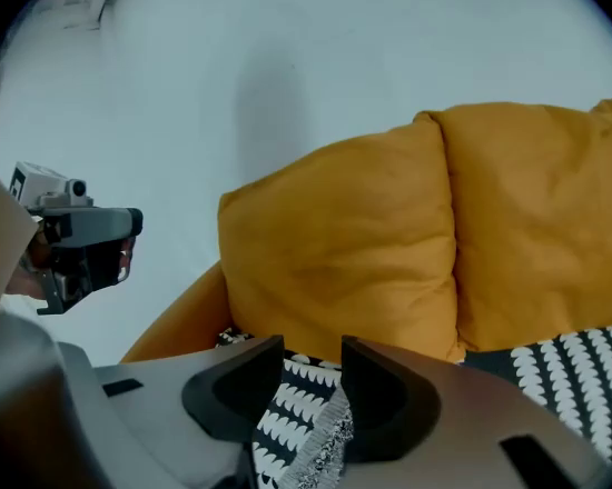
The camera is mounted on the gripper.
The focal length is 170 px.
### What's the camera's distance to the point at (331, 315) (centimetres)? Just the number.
21.3

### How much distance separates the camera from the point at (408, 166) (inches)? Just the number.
6.7

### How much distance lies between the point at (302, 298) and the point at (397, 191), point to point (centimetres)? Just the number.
18.8

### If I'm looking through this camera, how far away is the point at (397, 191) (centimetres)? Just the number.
17.4

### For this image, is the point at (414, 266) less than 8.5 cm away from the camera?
No.

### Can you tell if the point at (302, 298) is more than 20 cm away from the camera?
Yes.

